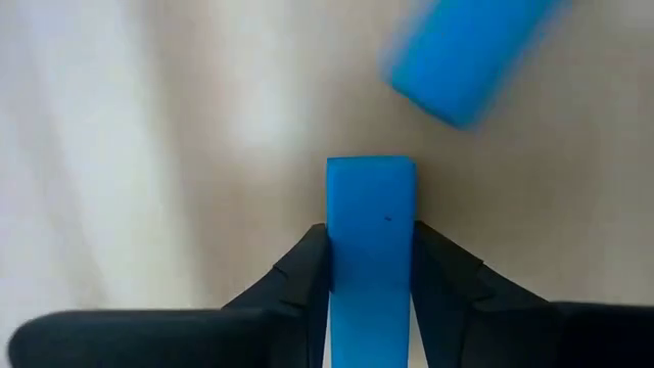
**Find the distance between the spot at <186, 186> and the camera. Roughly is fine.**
11 centimetres

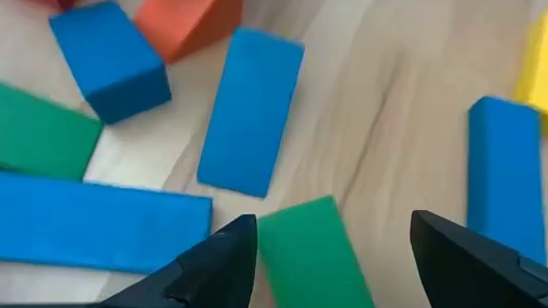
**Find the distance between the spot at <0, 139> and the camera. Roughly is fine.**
13 centimetres

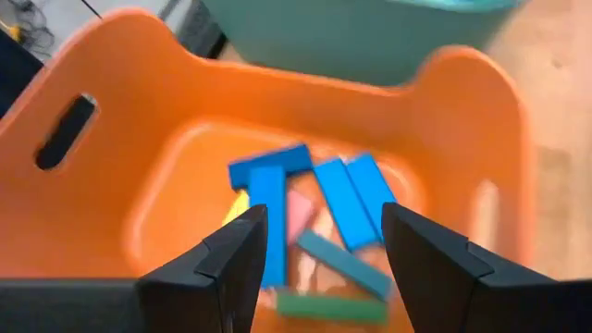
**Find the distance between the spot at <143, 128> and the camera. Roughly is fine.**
25 centimetres

